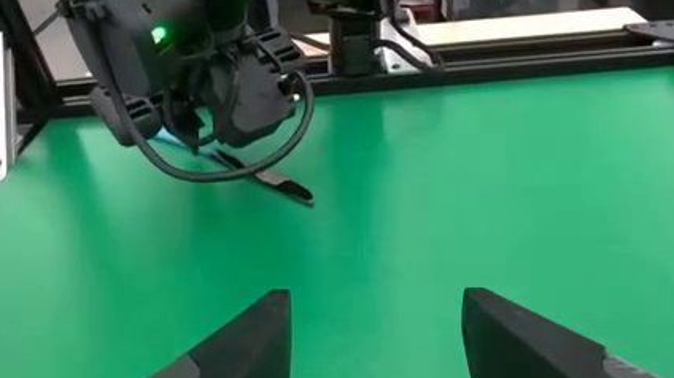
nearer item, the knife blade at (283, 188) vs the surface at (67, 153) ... knife blade at (283, 188)
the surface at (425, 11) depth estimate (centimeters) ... 240.1
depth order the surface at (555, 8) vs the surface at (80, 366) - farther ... surface at (555, 8)
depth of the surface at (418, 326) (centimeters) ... 32.9
